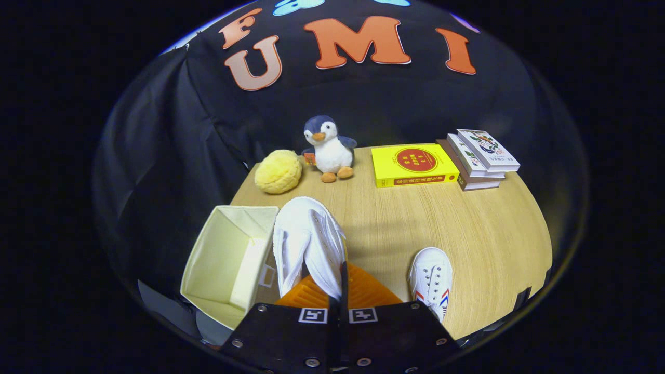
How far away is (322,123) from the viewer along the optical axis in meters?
0.45

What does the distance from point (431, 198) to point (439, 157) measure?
18.2cm

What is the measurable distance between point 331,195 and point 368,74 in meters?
0.52

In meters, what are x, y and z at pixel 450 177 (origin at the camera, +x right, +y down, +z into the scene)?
(0.337, -0.055, 0.432)

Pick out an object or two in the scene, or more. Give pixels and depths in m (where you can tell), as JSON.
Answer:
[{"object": "open box", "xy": [228, 260], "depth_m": 0.329}, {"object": "white shoe", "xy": [307, 243]}]

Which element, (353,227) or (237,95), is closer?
(353,227)

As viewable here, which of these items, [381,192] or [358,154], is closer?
[381,192]

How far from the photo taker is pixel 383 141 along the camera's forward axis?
69.7 cm

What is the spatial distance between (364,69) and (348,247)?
0.67 m

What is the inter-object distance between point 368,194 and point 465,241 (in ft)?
1.00

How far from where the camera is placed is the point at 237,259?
0.36 m

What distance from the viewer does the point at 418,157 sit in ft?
1.64

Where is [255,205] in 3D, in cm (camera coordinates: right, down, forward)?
(-29.0, 4.6, 55.3)

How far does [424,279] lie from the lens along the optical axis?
0.24m

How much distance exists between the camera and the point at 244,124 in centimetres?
78.2

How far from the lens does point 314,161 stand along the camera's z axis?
54.8 centimetres

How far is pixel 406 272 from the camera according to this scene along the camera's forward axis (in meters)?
0.30

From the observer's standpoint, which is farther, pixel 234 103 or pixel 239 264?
pixel 234 103
